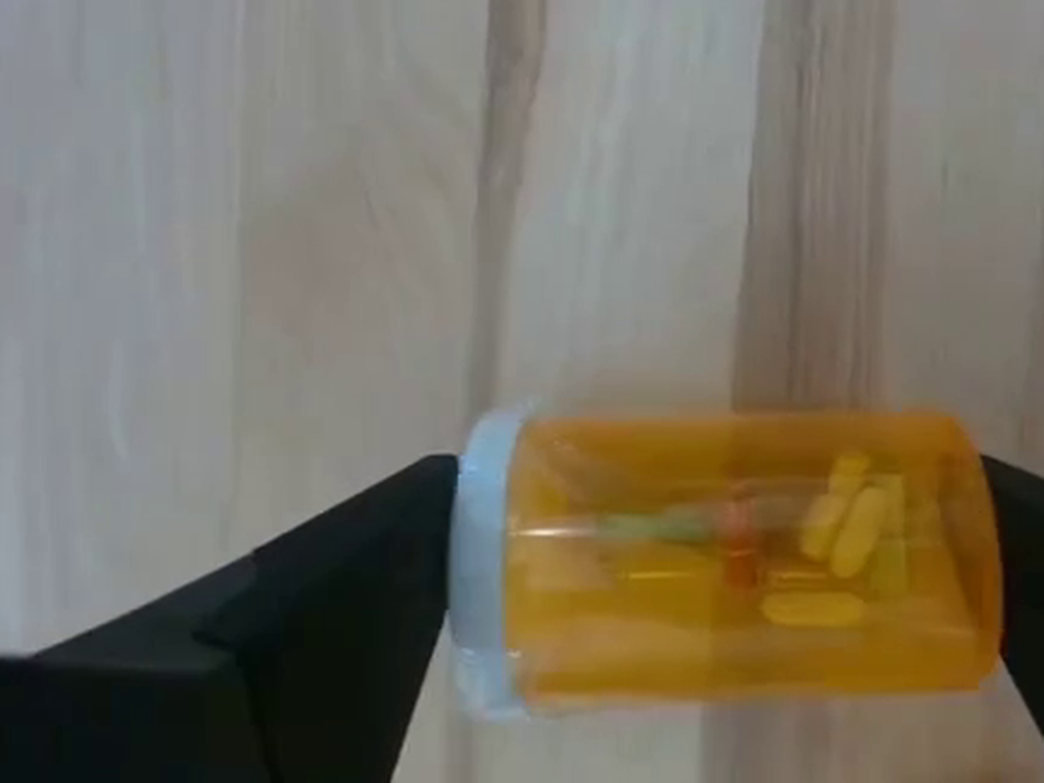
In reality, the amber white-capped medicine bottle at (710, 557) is 3.8 centimetres wide.
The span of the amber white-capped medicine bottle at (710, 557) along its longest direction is 6.8 centimetres.
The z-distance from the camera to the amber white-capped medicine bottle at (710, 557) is 9.8 centimetres.
